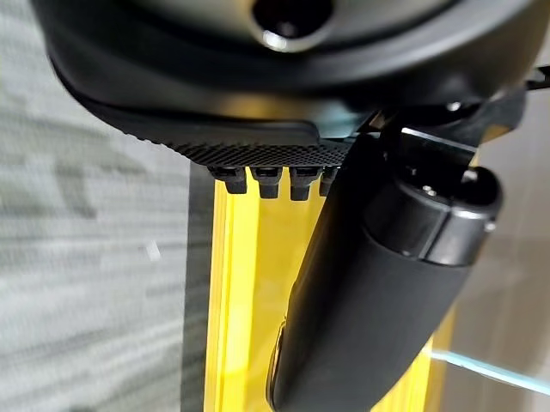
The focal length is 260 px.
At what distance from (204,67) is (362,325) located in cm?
6.6

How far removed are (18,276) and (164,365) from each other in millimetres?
417

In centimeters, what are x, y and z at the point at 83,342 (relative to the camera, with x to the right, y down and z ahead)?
(-44.0, 26.8, 56.3)

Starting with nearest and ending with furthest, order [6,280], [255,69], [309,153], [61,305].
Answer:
1. [255,69]
2. [309,153]
3. [6,280]
4. [61,305]

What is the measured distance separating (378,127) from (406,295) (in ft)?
0.13

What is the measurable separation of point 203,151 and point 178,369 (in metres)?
0.85

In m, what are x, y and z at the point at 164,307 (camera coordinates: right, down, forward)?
(-0.327, 0.239, 0.697)

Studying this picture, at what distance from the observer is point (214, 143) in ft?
0.24

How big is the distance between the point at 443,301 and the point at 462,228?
20 millimetres

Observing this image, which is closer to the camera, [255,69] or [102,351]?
[255,69]

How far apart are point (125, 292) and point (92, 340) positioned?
0.375 feet

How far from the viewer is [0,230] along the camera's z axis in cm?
44.3

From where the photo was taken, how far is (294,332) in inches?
3.07

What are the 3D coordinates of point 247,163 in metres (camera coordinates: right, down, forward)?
(-0.016, -0.022, 0.104)

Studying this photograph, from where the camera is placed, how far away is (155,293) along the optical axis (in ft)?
2.20

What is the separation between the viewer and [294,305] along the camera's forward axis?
7.9 cm

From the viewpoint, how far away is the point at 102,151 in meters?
0.55

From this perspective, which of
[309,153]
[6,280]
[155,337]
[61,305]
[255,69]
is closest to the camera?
[255,69]

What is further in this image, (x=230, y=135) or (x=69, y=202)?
(x=69, y=202)

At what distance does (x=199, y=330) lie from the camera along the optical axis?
79.4cm

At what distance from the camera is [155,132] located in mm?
65

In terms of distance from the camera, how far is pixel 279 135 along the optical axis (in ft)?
0.21

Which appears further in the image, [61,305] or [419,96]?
[61,305]
